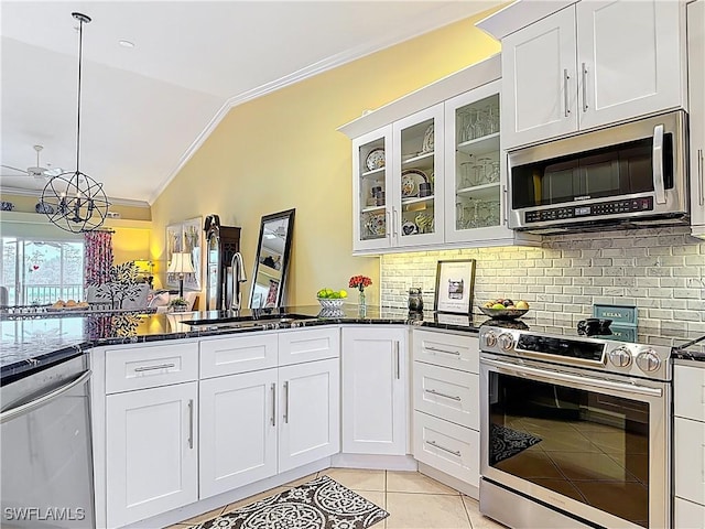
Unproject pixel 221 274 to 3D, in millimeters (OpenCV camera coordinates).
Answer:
(-1652, 132, 5582)

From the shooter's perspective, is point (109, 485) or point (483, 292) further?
point (483, 292)

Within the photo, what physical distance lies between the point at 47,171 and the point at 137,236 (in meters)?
3.45

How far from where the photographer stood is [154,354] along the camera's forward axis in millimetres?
2002

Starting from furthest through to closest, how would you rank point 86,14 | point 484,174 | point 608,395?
point 86,14 → point 484,174 → point 608,395

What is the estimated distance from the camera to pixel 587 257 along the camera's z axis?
7.95 feet

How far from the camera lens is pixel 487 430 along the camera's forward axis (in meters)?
2.18

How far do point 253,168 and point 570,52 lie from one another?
12.9 ft

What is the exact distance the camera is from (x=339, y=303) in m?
3.13

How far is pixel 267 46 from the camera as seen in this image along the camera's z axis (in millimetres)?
4012

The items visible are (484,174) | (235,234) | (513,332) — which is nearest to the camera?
(513,332)

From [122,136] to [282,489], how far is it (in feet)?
20.1

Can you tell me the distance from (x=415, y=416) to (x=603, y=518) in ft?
3.53

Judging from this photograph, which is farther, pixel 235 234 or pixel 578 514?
pixel 235 234

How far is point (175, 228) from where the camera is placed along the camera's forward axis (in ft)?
25.9

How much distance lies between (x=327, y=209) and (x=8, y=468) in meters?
3.19

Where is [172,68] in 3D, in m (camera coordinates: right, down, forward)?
(-1.89, -2.05, 4.62)

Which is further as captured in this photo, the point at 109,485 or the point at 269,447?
the point at 269,447

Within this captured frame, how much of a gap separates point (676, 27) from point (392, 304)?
236cm

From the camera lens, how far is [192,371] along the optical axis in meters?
2.12

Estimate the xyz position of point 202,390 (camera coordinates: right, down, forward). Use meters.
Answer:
(-0.73, 0.61, 2.14)

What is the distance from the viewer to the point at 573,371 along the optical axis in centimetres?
182

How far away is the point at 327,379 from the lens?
2.68 meters
